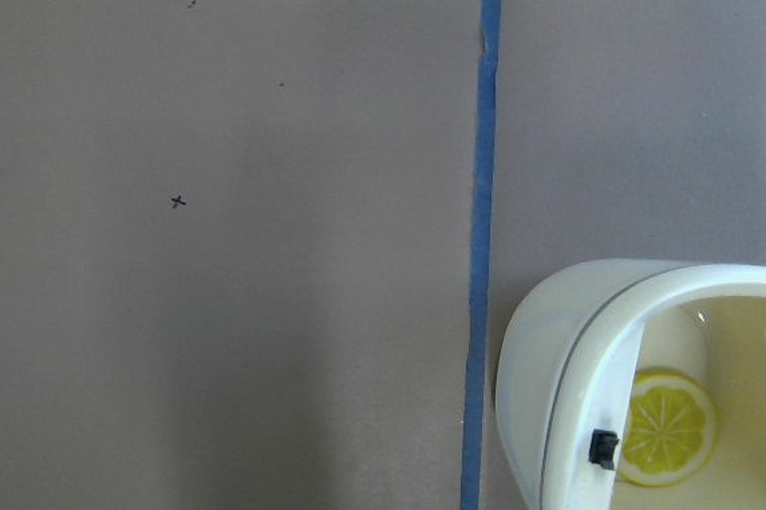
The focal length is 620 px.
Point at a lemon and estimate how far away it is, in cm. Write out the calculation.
Location: (668, 427)
Endpoints: (662, 486), (682, 375)
Apparent span = sqrt((682 - 662)^2 + (486 - 375)^2) = 113 px
Physical span: about 6.0 cm
Depth = focal length * physical span / apparent span = 620 * 6.0 / 113 = 32.9 cm
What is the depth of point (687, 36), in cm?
31.9
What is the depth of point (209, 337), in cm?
34.7
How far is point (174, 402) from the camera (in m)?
0.352
